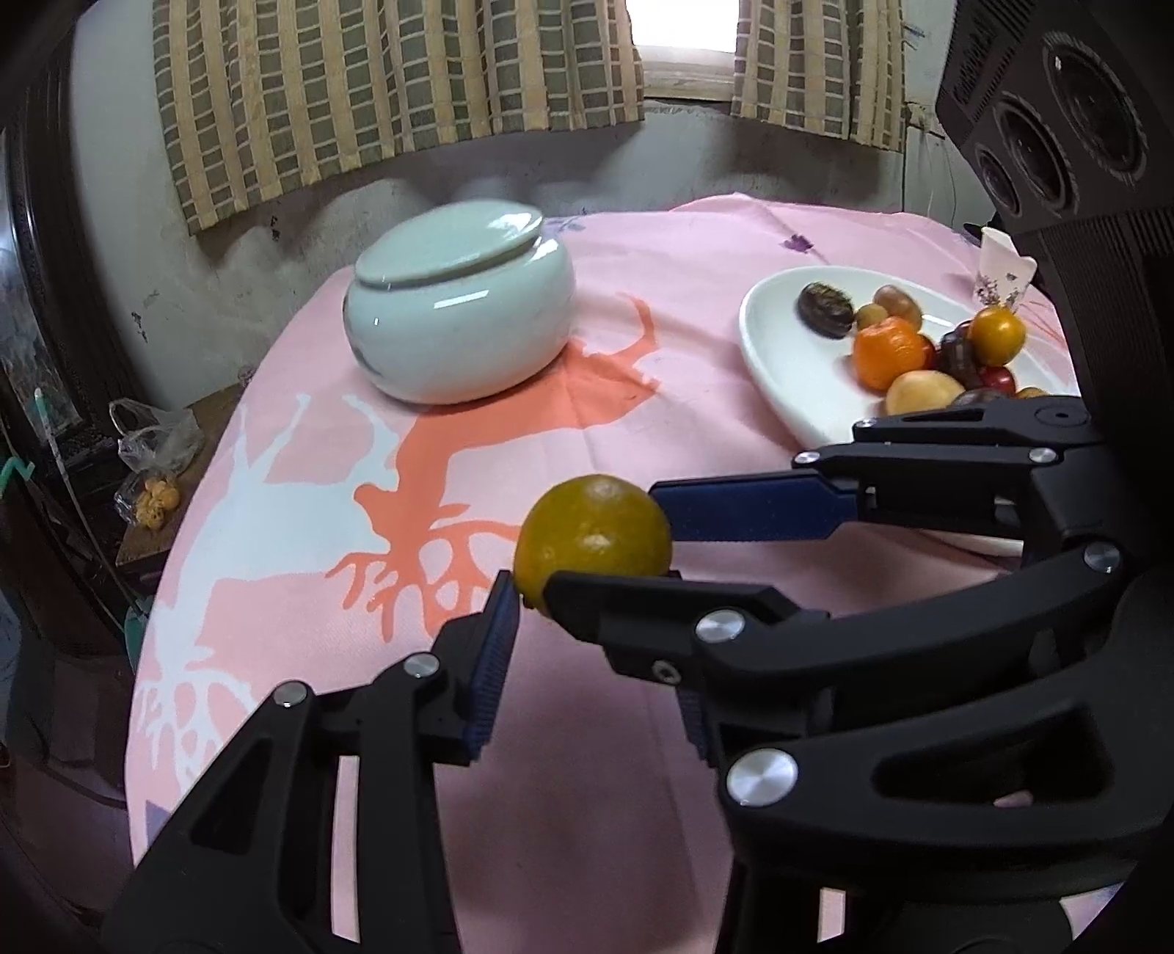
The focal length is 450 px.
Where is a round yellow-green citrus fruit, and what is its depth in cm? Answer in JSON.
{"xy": [595, 540], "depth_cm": 10.5}
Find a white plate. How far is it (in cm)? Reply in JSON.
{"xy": [778, 353], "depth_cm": 23.1}
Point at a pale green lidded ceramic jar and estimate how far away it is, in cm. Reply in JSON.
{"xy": [456, 316], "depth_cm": 19.8}
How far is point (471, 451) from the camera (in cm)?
21.1
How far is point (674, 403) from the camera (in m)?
0.22
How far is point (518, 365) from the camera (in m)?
0.23
